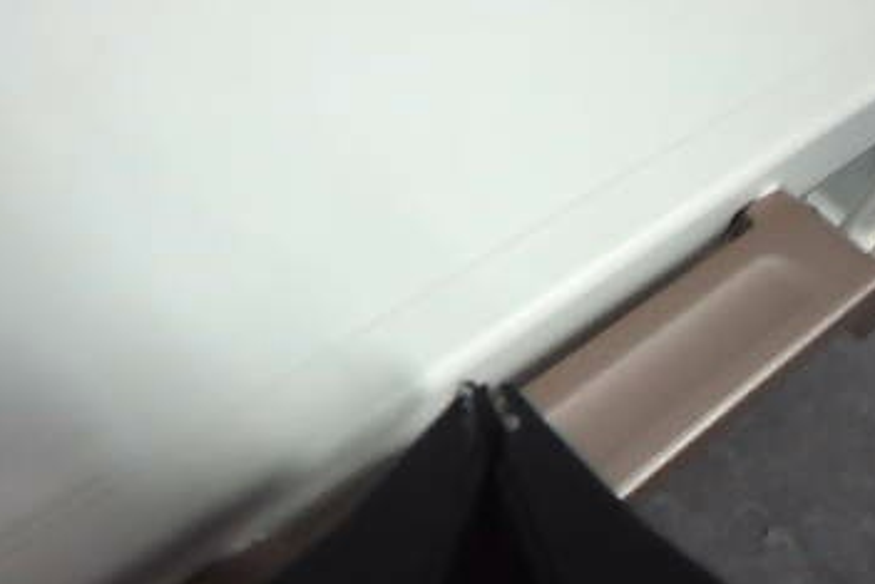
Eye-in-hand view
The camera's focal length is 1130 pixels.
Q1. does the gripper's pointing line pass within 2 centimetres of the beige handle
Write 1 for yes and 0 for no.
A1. 0

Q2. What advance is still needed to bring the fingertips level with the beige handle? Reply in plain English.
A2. Approx. 6.7 centimetres.

